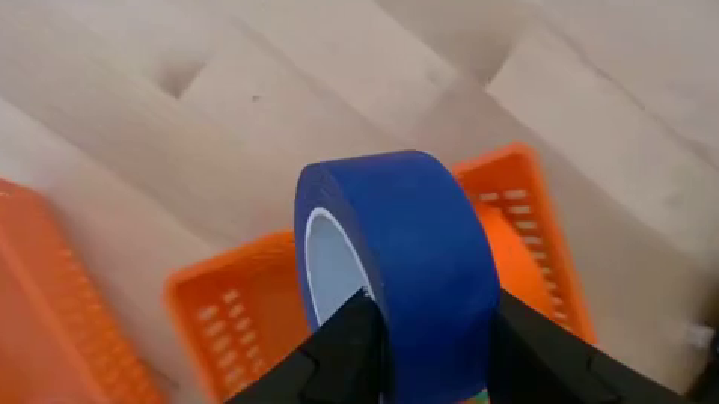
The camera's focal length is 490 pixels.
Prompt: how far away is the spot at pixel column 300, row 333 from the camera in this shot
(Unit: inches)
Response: Approximately 9.4 in

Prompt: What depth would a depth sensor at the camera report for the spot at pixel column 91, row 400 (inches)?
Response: Approximately 9.3 in

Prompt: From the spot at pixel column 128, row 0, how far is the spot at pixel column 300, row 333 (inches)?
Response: Approximately 6.9 in

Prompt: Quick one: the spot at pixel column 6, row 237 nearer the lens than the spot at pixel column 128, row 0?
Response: Yes

